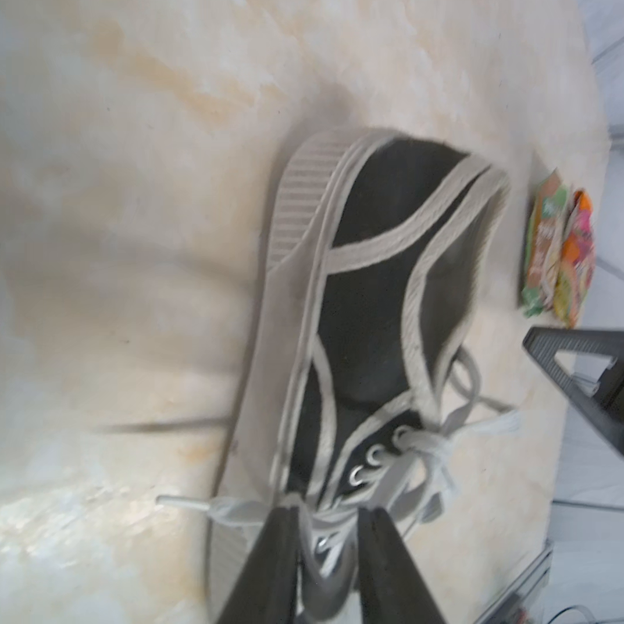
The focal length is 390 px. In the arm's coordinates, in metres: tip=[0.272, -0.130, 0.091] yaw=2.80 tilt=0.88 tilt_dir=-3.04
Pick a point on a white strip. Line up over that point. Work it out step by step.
White strip: pixel (359, 254)
Going straight down, the gripper lands at: (166, 420)
Gap right in the picture ≈ 0.043 m
Gap up in the picture ≈ 0.058 m
Picture right, in the arm's axes = (cos(yaw), sin(yaw)) = (cos(2.80), sin(2.80)) = (-0.942, 0.335)
Picture up, in the arm's axes = (-sin(yaw), cos(yaw)) = (-0.335, -0.942)
Move = gap right × picture right + gap up × picture up = 0.043 × (-0.942, 0.335) + 0.058 × (-0.335, -0.942) = (-0.060, -0.040) m
Goal = tip + move = (0.272, -0.130) + (-0.060, -0.040) = (0.212, -0.170) m
Distance to move = √((-0.060)² + (-0.040)²) = 0.072 m
Lined up already (within 0.02 m)? 0.072 ≥ 0.02, so no
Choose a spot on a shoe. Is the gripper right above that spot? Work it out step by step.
Shoe: pixel (387, 208)
Going straight down, the gripper lands at: (166, 420)
Gap right in the picture ≈ 0.053 m
Gap up in the picture ≈ 0.072 m
Picture right, in the arm's axes = (cos(yaw), sin(yaw)) = (cos(2.80), sin(2.80)) = (-0.942, 0.335)
Picture up, in the arm's axes = (-sin(yaw), cos(yaw)) = (-0.335, -0.942)
Move = gap right × picture right + gap up × picture up = 0.053 × (-0.942, 0.335) + 0.072 × (-0.335, -0.942) = (-0.074, -0.050) m
Goal = tip + move = (0.272, -0.130) + (-0.074, -0.050) = (0.198, -0.180) m
Distance to move = √((-0.074)² + (-0.050)²) = 0.089 m
Lined up (within 0.02 m)? 0.089 ≥ 0.02, so no
